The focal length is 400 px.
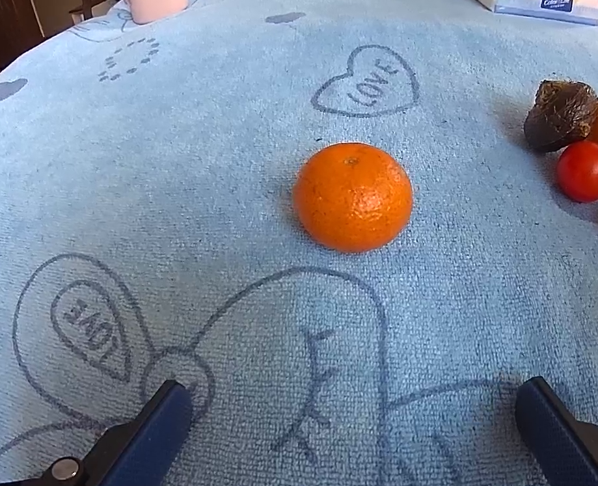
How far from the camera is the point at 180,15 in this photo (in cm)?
33.6

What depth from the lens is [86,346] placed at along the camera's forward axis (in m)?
0.125

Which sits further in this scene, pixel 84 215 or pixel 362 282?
pixel 84 215

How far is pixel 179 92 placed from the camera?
8.85 inches

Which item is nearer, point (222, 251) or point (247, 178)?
point (222, 251)

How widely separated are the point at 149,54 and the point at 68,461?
27.9 centimetres

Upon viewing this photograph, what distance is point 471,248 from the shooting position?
13.3 cm

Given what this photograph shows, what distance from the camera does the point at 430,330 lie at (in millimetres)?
116

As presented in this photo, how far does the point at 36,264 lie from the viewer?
0.150 meters

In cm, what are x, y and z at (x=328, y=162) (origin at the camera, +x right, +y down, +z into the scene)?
(0.9, -2.6, 12.5)

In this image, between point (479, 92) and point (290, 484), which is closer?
point (290, 484)

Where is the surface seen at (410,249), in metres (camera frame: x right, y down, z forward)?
(0.039, 0.002, 0.136)

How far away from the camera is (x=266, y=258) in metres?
0.140

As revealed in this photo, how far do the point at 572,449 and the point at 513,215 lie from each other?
98 millimetres

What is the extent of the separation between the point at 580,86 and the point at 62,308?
0.780ft

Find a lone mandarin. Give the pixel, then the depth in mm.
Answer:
[353,196], 120 mm

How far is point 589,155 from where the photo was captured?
129 mm

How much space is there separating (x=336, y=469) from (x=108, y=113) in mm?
226
